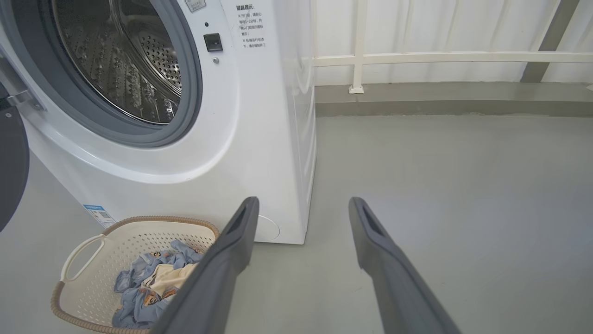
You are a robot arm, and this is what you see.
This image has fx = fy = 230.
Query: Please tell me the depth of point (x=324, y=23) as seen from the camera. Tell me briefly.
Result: Somewhere near 971 millimetres.
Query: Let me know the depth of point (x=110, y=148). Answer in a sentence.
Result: It's 441 millimetres away.
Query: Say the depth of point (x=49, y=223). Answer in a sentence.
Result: The depth is 689 millimetres.
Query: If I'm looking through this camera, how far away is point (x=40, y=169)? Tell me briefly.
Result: About 946 millimetres.
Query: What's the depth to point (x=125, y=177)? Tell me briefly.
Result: Depth: 462 millimetres.
